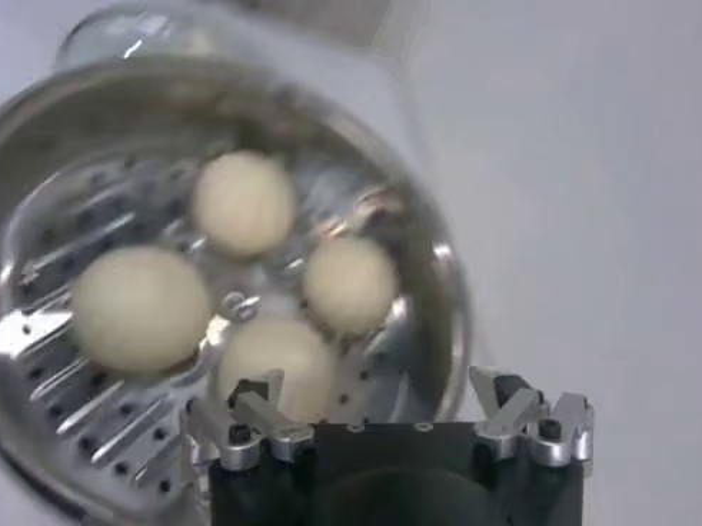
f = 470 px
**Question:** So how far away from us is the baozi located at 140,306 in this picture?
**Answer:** Around 25.3 cm

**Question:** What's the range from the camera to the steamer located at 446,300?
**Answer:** Around 32.8 cm

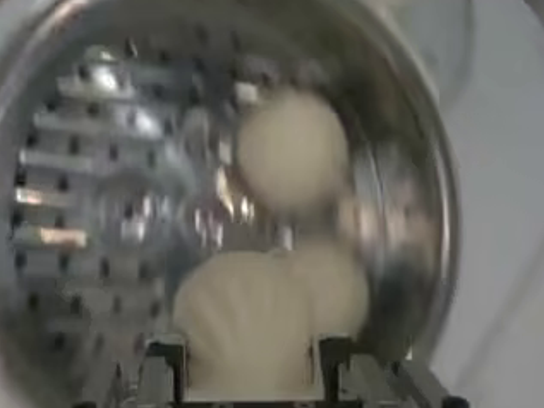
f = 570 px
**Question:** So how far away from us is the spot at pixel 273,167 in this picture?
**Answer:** Around 36.0 cm

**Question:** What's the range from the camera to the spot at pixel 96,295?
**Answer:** Around 33.9 cm

